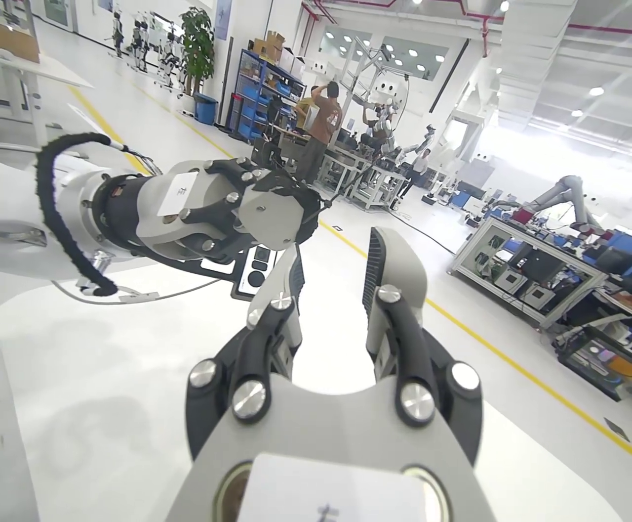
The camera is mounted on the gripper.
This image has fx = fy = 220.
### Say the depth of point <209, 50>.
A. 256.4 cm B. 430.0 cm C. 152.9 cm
B. 430.0 cm

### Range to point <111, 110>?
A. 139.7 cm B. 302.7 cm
B. 302.7 cm

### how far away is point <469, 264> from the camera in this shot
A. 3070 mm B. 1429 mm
A. 3070 mm

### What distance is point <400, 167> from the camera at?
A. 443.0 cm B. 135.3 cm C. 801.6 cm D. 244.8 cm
A. 443.0 cm

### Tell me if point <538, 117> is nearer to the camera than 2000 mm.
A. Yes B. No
B. No

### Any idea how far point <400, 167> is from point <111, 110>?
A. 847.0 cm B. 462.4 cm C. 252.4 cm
B. 462.4 cm

